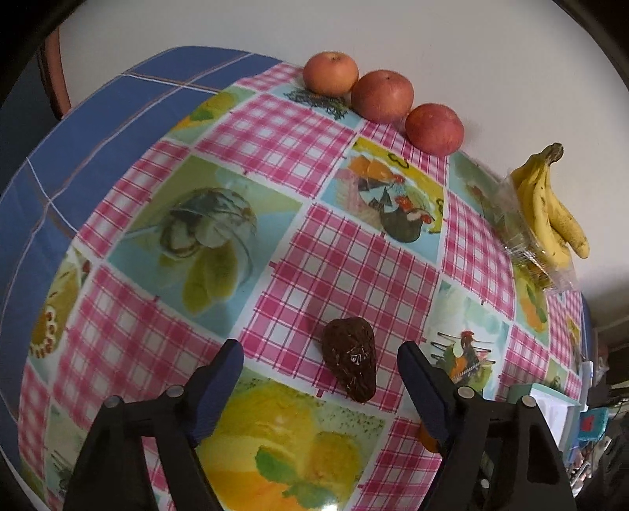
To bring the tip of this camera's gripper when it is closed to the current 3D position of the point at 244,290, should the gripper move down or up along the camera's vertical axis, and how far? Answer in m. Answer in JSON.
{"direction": "up", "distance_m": 0.026}

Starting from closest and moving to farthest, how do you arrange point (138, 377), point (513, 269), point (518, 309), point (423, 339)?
point (138, 377) → point (423, 339) → point (518, 309) → point (513, 269)

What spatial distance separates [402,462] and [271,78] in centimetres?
44.6

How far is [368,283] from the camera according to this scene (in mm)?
175

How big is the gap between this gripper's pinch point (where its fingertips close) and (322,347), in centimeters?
0.9

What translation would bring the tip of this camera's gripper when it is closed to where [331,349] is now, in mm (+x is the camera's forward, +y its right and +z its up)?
(1, 7, -6)

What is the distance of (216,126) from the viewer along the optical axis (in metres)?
0.19

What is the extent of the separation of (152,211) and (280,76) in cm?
26.5

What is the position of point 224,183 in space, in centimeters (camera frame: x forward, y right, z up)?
(17.1, -7.4, 7.4)

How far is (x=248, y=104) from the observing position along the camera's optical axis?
206 millimetres

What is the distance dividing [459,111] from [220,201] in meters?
0.35

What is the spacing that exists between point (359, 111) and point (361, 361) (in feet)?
0.92

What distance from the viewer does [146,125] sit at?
0.17m

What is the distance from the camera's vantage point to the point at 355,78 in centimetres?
22.4

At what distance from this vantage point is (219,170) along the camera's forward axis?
0.17 m

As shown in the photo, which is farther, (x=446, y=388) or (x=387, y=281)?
(x=387, y=281)

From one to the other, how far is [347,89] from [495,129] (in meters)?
0.23

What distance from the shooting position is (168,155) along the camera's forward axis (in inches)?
6.60

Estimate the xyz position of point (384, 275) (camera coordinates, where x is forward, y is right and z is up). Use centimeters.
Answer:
(18.0, 5.0, 0.1)

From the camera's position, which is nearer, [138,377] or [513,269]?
[138,377]

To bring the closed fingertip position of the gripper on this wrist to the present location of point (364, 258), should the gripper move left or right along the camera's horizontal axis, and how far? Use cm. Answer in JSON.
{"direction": "right", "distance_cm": 3.5}

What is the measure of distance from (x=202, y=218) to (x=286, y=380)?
0.13m

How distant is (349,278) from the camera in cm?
17.3

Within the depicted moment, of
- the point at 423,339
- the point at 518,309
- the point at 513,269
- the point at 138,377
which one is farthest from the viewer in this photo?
the point at 513,269

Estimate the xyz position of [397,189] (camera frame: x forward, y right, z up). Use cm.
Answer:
(21.2, 7.5, 8.3)

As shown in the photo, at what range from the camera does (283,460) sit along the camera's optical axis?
4.75 inches
